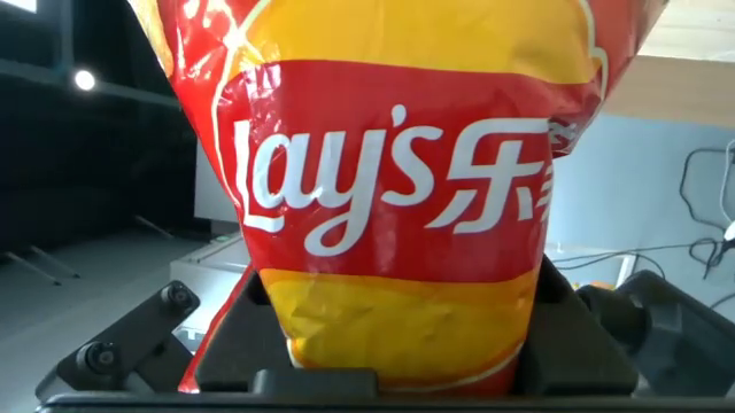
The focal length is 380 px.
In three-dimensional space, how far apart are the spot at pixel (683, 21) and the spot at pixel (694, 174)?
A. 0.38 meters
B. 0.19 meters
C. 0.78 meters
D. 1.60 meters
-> D.
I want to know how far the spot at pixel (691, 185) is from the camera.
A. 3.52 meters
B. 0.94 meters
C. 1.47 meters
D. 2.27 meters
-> C.
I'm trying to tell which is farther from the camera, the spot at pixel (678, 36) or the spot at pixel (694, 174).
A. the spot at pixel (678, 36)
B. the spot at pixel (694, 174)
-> B.
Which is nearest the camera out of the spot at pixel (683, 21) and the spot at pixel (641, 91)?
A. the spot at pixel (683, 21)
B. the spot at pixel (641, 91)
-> A.
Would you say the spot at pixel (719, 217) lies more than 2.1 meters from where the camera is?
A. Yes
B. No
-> B.
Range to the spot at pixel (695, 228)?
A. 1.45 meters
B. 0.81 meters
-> A.
